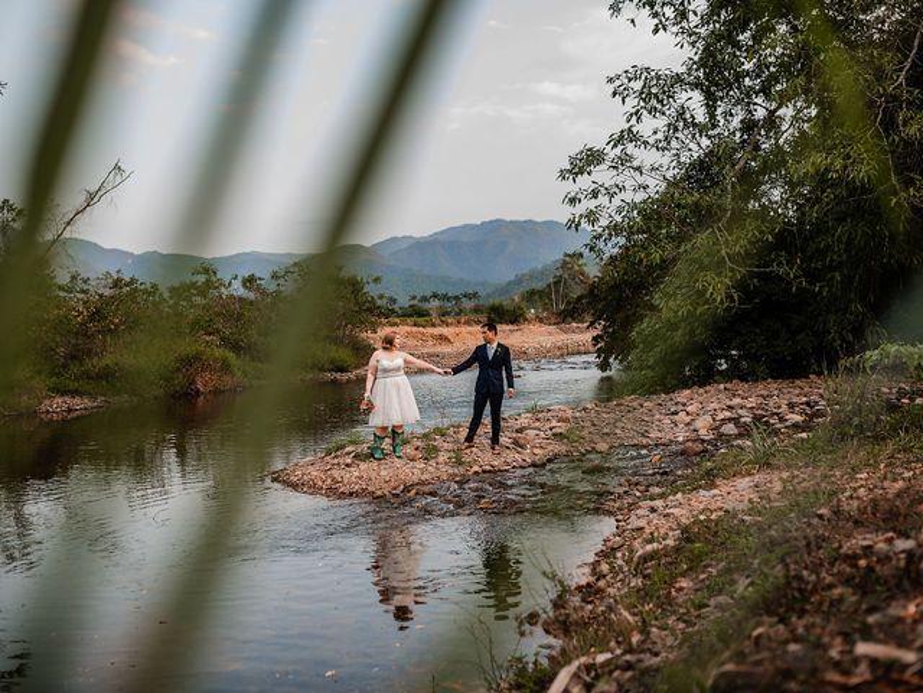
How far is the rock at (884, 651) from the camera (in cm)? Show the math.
Edge pixels: (853, 647), (922, 657)
Actual span ≈ 16.5 cm
Apparent span = √((922 - 853)² + (657 - 647)²) = 70 px
Focal length ≈ 940 px
Distance from the camera = focal length × actual span / apparent span = 940 × 16.5 / 70 = 221.6 cm
